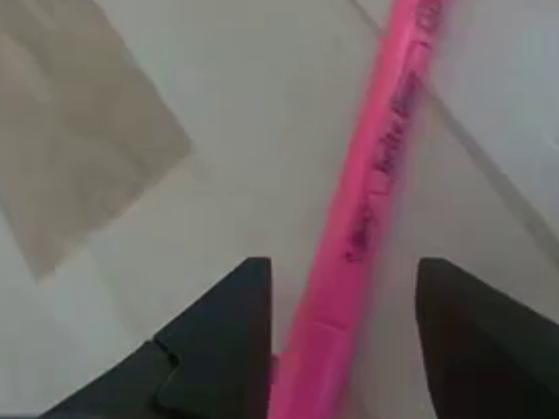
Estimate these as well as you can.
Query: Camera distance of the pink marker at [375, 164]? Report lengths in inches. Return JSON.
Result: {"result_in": 4.7}
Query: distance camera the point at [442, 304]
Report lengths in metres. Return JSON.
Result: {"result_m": 0.092}
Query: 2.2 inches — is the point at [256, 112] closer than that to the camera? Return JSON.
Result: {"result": false}
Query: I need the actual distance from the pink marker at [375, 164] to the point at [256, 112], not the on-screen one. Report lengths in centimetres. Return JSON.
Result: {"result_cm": 2.8}
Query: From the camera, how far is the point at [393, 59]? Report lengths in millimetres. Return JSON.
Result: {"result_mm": 120}
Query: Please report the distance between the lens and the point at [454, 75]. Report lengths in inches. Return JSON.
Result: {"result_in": 4.7}
